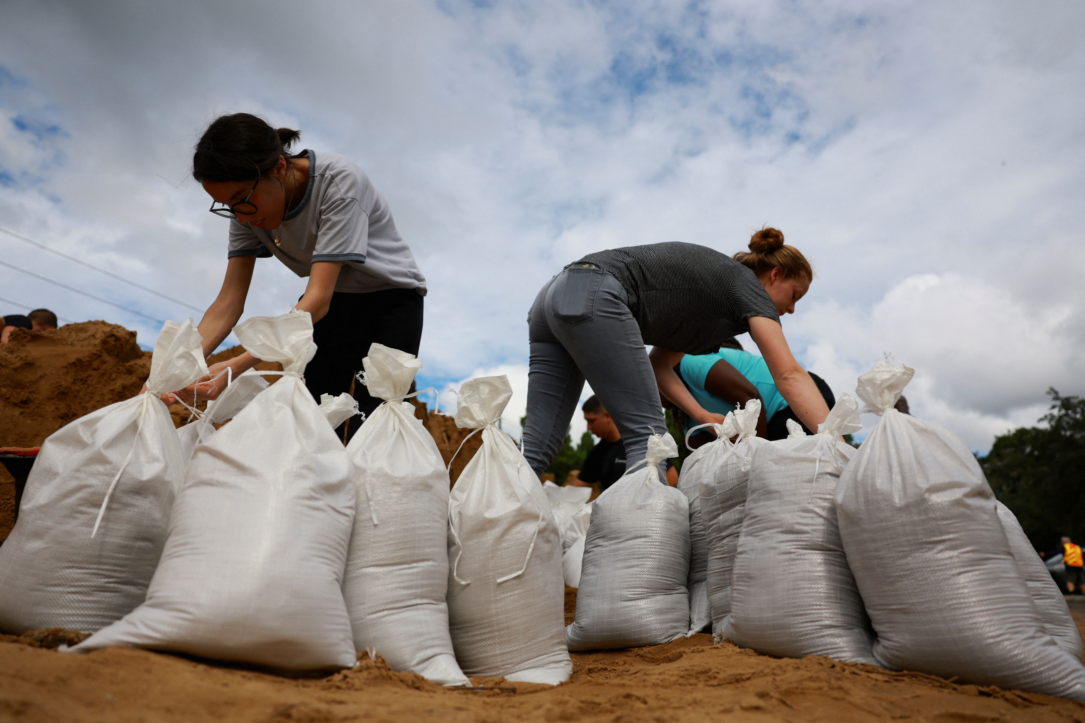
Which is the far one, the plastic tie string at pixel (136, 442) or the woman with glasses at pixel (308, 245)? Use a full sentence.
Looking at the plastic tie string at pixel (136, 442) and the woman with glasses at pixel (308, 245), the one further back is the woman with glasses.
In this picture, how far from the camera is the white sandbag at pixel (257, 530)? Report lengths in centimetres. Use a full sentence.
From the viewpoint of this photo, the white sandbag at pixel (257, 530) is 121.8 cm away.
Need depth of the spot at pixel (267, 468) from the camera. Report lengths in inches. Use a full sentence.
The camera is separated from the spot at pixel (267, 468) by 50.7 in.
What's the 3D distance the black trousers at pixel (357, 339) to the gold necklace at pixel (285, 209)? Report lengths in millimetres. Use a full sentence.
Measured in 3D, the distance from the black trousers at pixel (357, 339) to the gold necklace at pixel (285, 209) is 331 mm.
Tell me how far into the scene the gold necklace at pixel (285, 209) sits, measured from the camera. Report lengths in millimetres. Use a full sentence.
The gold necklace at pixel (285, 209) appears at a camera distance of 1776 mm.
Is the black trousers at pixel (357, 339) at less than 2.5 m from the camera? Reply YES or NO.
YES
